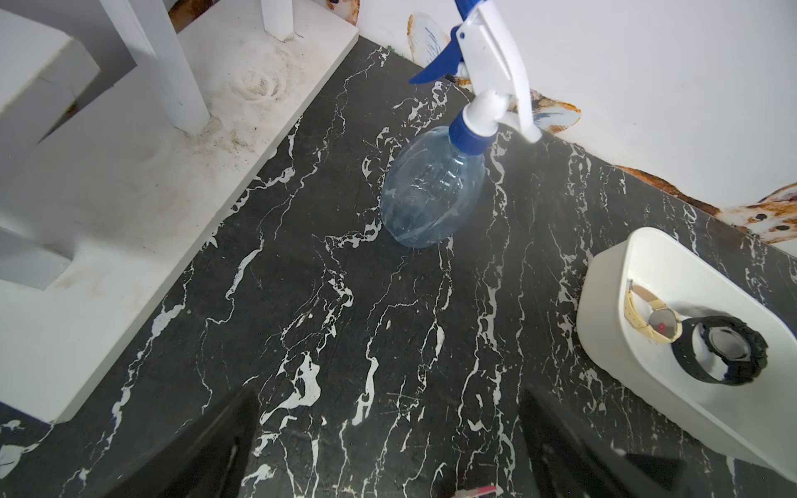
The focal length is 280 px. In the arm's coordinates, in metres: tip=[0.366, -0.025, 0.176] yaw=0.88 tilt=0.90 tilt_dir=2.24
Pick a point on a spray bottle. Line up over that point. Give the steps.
Spray bottle: pixel (430, 194)
Going straight down, the gripper lands at: (341, 382)
Offset right in the image ≈ 0.054 m
Offset up in the image ≈ 0.130 m
Image right, in the arm's axes = (cos(yaw), sin(yaw)) = (cos(0.88), sin(0.88)) = (0.637, 0.771)
Image up, in the arm's axes = (-sin(yaw), cos(yaw)) = (-0.771, 0.637)
Move = offset right × image right + offset up × image up = 0.054 × (0.637, 0.771) + 0.130 × (-0.771, 0.637) = (-0.066, 0.124) m
New position = tip + move = (0.366, -0.025) + (-0.066, 0.124) = (0.300, 0.099) m
Distance to move = √((-0.066)² + 0.124²) = 0.140 m
Already lined up (within 0.02 m)? 0.140 ≥ 0.02, so no
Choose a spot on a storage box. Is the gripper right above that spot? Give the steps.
Storage box: pixel (600, 327)
Going straight down, the gripper lands at: (341, 382)
Offset right in the image ≈ 0.252 m
Offset up in the image ≈ 0.046 m
Image right, in the arm's axes = (cos(yaw), sin(yaw)) = (cos(0.88), sin(0.88)) = (0.637, 0.771)
Image up, in the arm's axes = (-sin(yaw), cos(yaw)) = (-0.771, 0.637)
Move = offset right × image right + offset up × image up = 0.252 × (0.637, 0.771) + 0.046 × (-0.771, 0.637) = (0.125, 0.224) m
New position = tip + move = (0.366, -0.025) + (0.125, 0.224) = (0.491, 0.199) m
Distance to move = √(0.125² + 0.224²) = 0.257 m
Lined up (within 0.02 m)? 0.257 ≥ 0.02, so no
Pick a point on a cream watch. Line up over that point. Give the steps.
Cream watch: pixel (656, 320)
Going straight down, the gripper lands at: (341, 382)
Offset right in the image ≈ 0.369 m
Offset up in the image ≈ 0.060 m
Image right, in the arm's axes = (cos(yaw), sin(yaw)) = (cos(0.88), sin(0.88)) = (0.637, 0.771)
Image up, in the arm's axes = (-sin(yaw), cos(yaw)) = (-0.771, 0.637)
Move = offset right × image right + offset up × image up = 0.369 × (0.637, 0.771) + 0.060 × (-0.771, 0.637) = (0.189, 0.323) m
New position = tip + move = (0.366, -0.025) + (0.189, 0.323) = (0.555, 0.298) m
Distance to move = √(0.189² + 0.323²) = 0.374 m
Already lined up (within 0.02 m)? 0.374 ≥ 0.02, so no
